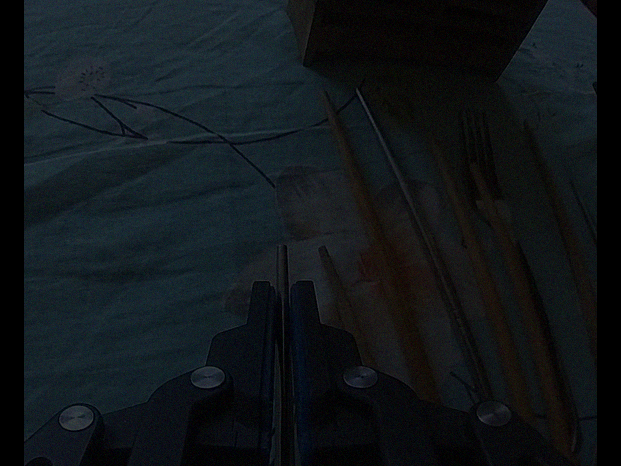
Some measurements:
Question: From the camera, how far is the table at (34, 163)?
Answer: about 152 millimetres

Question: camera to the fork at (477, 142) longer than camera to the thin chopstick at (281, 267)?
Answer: yep

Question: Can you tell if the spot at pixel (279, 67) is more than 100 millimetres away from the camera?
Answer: yep

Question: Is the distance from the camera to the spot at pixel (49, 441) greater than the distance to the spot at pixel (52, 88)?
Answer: nope

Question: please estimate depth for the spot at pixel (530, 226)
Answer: about 199 millimetres

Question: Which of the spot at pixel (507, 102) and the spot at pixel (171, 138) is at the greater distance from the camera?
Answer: the spot at pixel (507, 102)

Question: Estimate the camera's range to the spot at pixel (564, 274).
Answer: about 190 millimetres

